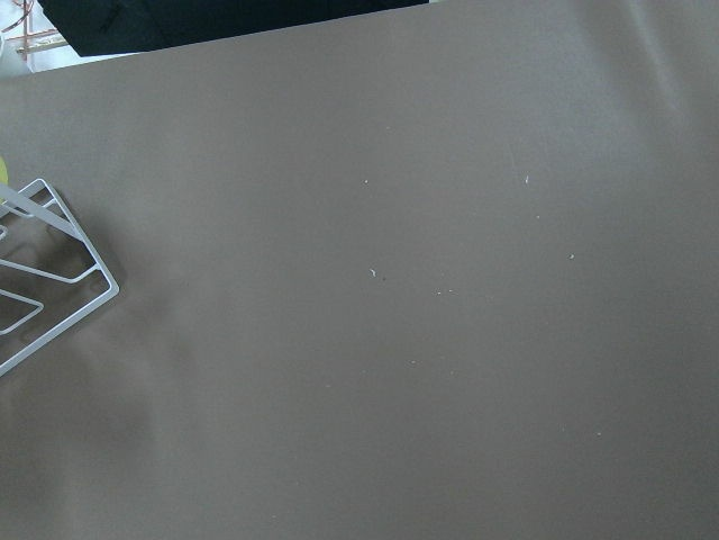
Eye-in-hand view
Of the surface at (x=44, y=452) and the surface at (x=18, y=144), the camera is farther from the surface at (x=18, y=144).
In camera coordinates, the surface at (x=507, y=64) has a depth of 0.508 meters.
The distance from the surface at (x=44, y=452) to the surface at (x=18, y=144) is 0.288 meters.
The camera is separated from the surface at (x=591, y=334) by 0.445 meters.
The distance from the camera to the surface at (x=566, y=194) is 0.475 meters.
In camera coordinates, the surface at (x=471, y=173) has a depth of 0.482 meters.
